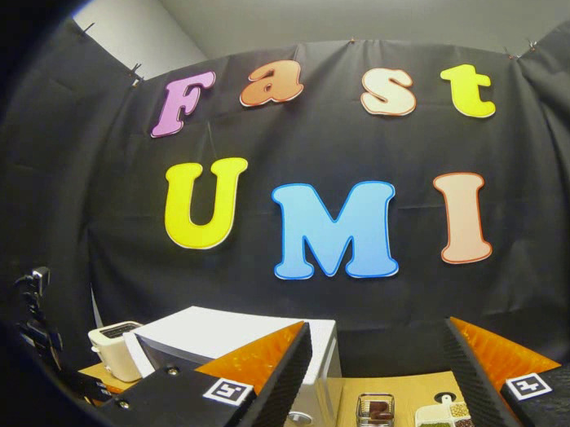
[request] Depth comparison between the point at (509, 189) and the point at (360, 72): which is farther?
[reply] point at (360, 72)
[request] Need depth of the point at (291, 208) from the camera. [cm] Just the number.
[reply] 69.6
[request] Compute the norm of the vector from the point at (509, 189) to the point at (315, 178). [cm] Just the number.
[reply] 57.7
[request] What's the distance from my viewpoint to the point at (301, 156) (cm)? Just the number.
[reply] 71.2
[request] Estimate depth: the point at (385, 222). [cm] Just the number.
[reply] 63.5
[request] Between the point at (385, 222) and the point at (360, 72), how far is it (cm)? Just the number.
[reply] 57.4
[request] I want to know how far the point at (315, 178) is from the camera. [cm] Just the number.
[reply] 69.3
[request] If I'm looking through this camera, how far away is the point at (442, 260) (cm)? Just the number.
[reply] 58.1
